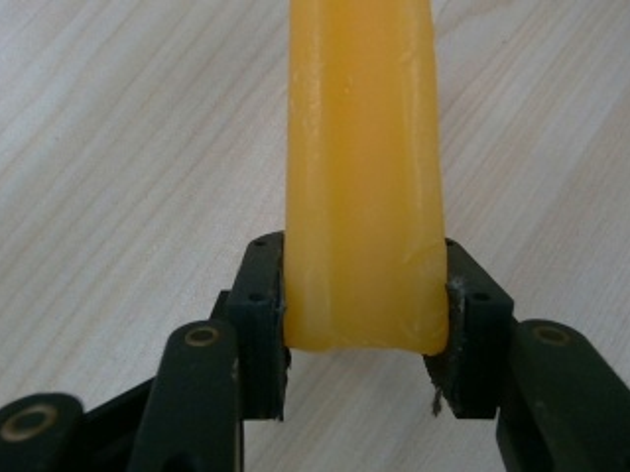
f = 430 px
Q1. what is distance of pixel column 264, row 126 to the camera
A rough figure will do.
A1. 6 inches

Q2. what depth is pixel column 566, row 113 at
A rough figure will do.
A2. 6 inches

Q3. How much more remote from the camera is pixel column 369, row 378 than pixel column 221, row 388? A rough figure will do.
A3. 3 inches

Q4. Pixel column 467, row 449 to pixel column 213, row 95, how far? A rough figure will do.
A4. 6 inches

Q5. If I'm looking through this camera, how far away is pixel column 467, row 449? A rough figure will do.
A5. 5 inches

Q6. Pixel column 264, row 126 from pixel column 221, row 388, distance? A rough figure will do.
A6. 5 inches

Q7. Let me know the depth of pixel column 384, row 329. A rough figure will do.
A7. 3 inches

Q8. Pixel column 213, row 95 is how far from the camera? A rough figure will do.
A8. 7 inches

